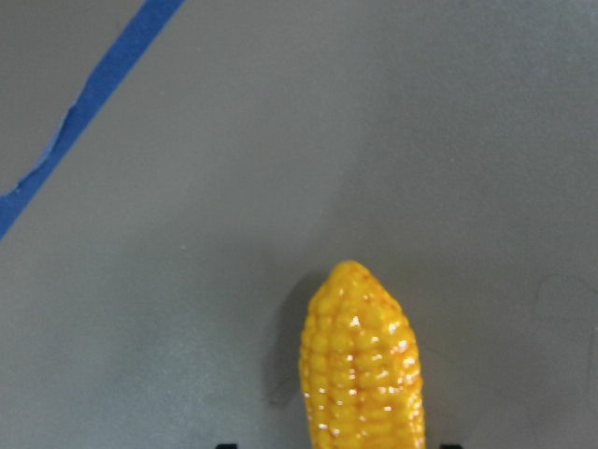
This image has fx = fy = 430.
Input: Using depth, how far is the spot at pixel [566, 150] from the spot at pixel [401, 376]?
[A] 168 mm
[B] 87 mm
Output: B
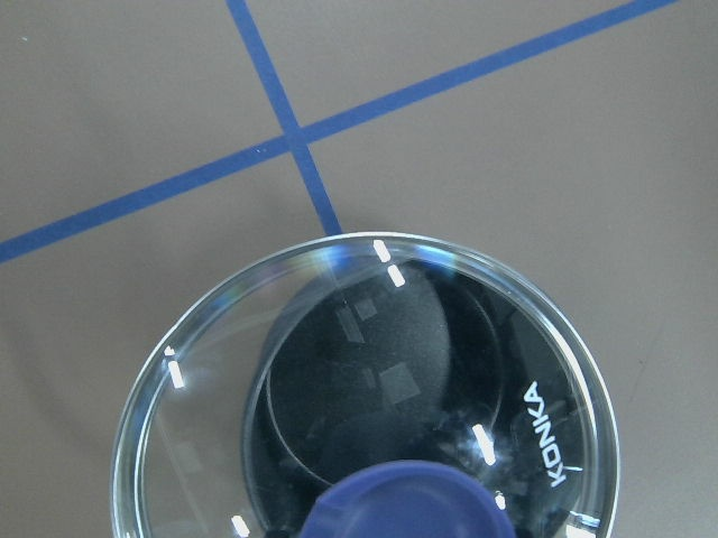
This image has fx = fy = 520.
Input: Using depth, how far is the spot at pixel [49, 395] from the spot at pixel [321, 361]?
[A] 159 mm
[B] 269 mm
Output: A
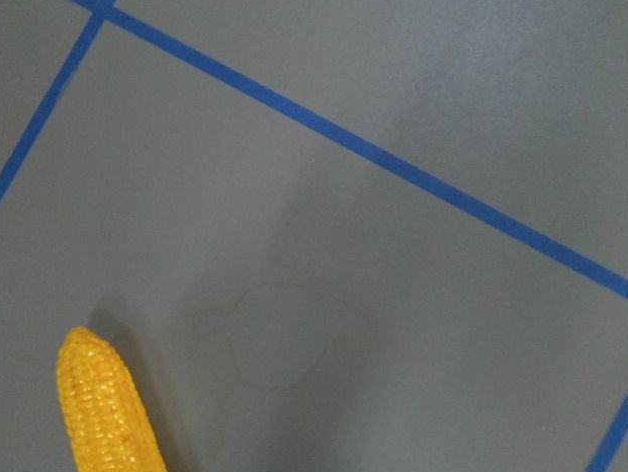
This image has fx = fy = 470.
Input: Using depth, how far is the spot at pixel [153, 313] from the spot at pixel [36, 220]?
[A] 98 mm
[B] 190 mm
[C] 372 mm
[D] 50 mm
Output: A
